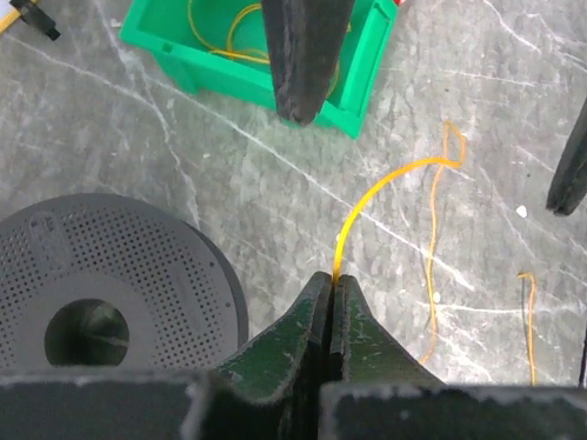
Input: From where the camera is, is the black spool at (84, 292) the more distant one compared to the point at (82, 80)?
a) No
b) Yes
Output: a)
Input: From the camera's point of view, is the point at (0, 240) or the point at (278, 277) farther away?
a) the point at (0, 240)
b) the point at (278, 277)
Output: b)
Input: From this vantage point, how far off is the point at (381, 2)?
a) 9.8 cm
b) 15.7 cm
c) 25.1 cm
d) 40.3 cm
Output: d)
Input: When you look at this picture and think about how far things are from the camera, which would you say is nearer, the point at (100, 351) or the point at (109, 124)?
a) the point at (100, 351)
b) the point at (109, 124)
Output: a)
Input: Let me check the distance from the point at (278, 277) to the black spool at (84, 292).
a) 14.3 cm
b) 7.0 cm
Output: a)
